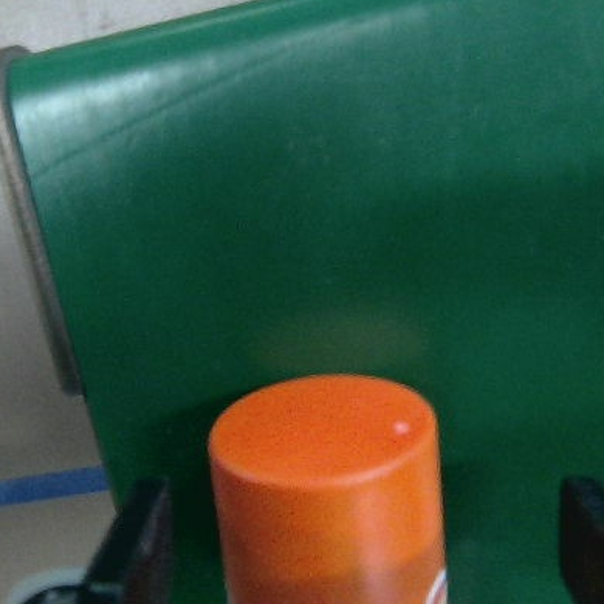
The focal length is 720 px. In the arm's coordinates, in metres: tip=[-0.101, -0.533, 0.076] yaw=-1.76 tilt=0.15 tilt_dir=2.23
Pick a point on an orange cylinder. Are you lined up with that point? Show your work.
Orange cylinder: at (326, 463)
Where the gripper would land: (369, 492)
Gap right in the picture ~ -0.008 m
Gap up in the picture ~ 0.021 m
Picture right, in the arm's axes = (cos(yaw), sin(yaw)) = (cos(-1.76), sin(-1.76)) = (-0.188, -0.982)
Picture up, in the arm's axes = (-sin(yaw), cos(yaw)) = (0.982, -0.188)
Move = gap right * picture right + gap up * picture up = -0.008 * (-0.188, -0.982) + 0.021 * (0.982, -0.188) = (0.022, 0.004) m
Goal = tip + move = (-0.101, -0.533) + (0.022, 0.004) = (-0.079, -0.529) m
Distance to move = sqrt(0.022**2 + 0.004**2) = 0.022 m
Lined up (within 0.02 m)? 0.022 >= 0.02, so no
